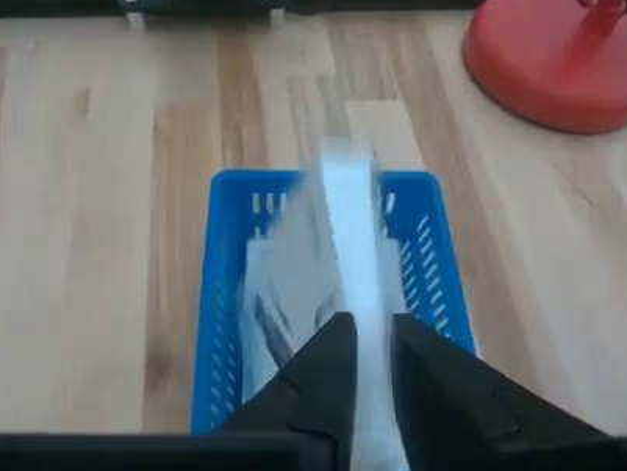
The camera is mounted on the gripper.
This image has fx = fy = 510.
- If I'm looking through this camera, how far away is point (347, 129)?
- Roughly 0.355 meters.
- What's farther from the viewpoint: point (8, 161) or point (380, 22)?
- Point (380, 22).
- Is point (502, 89) nearer to the point the photo was taken from than point (510, 227)?
- Nope.
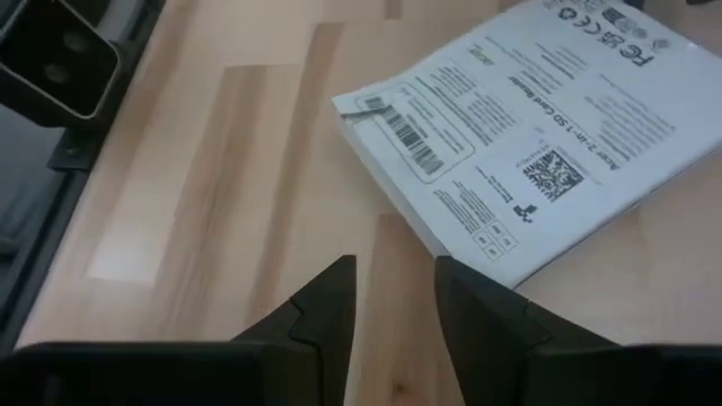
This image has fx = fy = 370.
- If I'm looking through this camera, how far away is point (267, 267)?
- Roughly 0.143 meters.
- What's farther from the viewpoint: point (668, 298) or point (40, 38)?
- Point (40, 38).
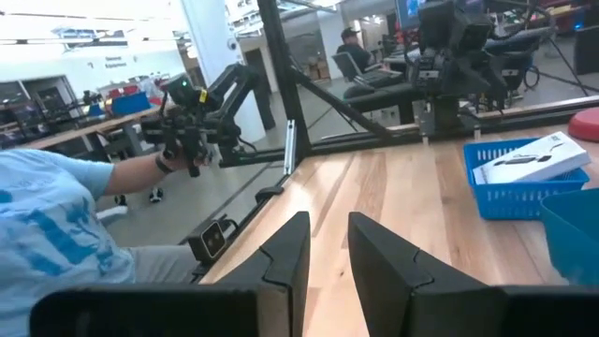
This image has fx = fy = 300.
- If I'm looking through this camera, how far away is point (20, 31)?
- Roughly 3.548 meters.
- What's farther from the viewpoint: point (461, 111) or point (503, 251)?
- Point (461, 111).
